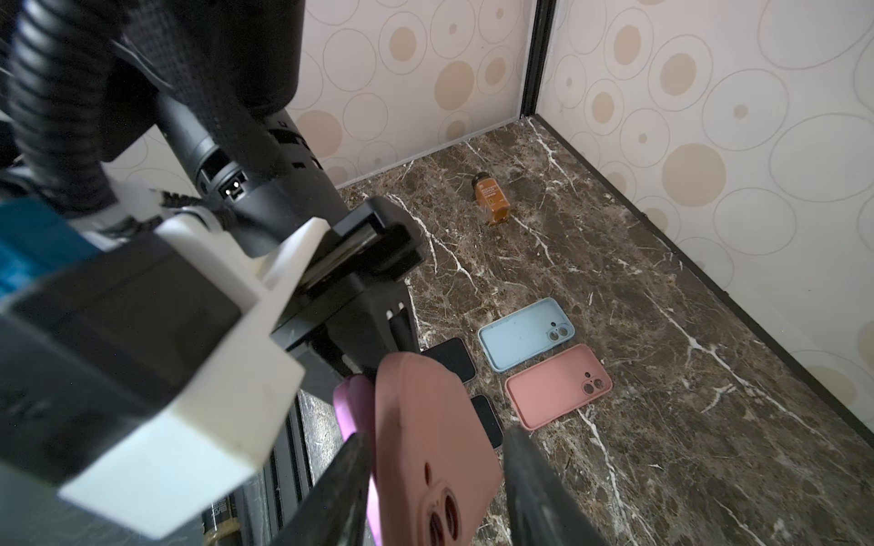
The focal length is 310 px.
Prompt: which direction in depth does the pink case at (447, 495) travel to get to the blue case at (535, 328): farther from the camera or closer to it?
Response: Farther.

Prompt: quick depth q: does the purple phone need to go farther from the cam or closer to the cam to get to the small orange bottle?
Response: Farther.

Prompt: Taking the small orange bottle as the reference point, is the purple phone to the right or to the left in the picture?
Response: Left.

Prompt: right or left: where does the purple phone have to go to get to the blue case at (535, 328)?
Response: Right.

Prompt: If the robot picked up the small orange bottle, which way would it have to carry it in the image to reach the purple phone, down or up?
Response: Down.

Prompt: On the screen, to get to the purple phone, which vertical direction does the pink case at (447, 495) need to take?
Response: Up.

